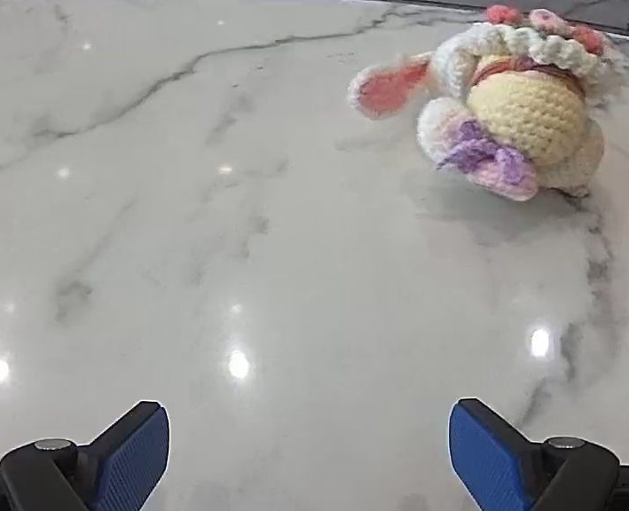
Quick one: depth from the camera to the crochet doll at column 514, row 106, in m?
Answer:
The camera is separated from the crochet doll at column 514, row 106 by 0.243 meters.
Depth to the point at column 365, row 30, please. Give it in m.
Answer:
The point at column 365, row 30 is at a depth of 0.396 meters.
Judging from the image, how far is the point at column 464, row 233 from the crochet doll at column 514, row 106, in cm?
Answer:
The distance of the point at column 464, row 233 from the crochet doll at column 514, row 106 is about 5.8 centimeters.
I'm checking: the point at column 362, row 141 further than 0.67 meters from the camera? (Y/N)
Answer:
N
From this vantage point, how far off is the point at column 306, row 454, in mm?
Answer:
From the viewpoint of this photo, the point at column 306, row 454 is 192 millimeters away.
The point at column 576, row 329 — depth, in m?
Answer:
The range from the camera to the point at column 576, row 329 is 0.239 meters.
